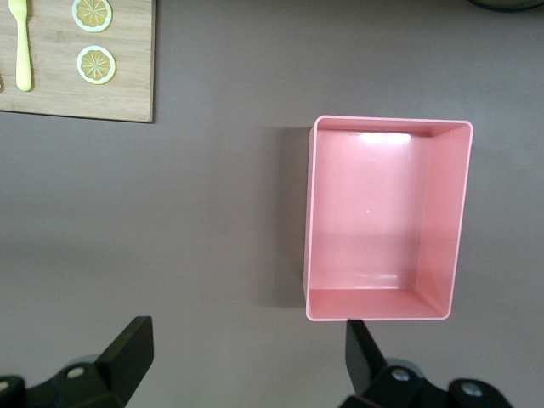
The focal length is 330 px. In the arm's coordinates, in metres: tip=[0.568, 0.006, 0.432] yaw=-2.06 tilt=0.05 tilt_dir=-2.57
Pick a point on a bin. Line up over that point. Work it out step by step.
Bin: pixel (310, 213)
Where the gripper would land: (255, 205)
Gap right in the image ~ 0.085 m
Gap up in the image ~ -0.002 m
Image right, in the arm's axes = (cos(yaw), sin(yaw)) = (cos(-2.06), sin(-2.06)) = (-0.470, -0.883)
Image up, in the arm's axes = (-sin(yaw), cos(yaw)) = (0.883, -0.470)
Move = gap right * image right + gap up * image up = 0.085 * (-0.470, -0.883) + (-0.002) * (0.883, -0.470) = (-0.042, -0.074) m
New position = tip + move = (0.568, 0.006) + (-0.042, -0.074) = (0.526, -0.068) m
Length of the move = sqrt((-0.042)**2 + (-0.074)**2) = 0.085 m
Lined up before moving (within 0.02 m)? 0.085 >= 0.02, so no
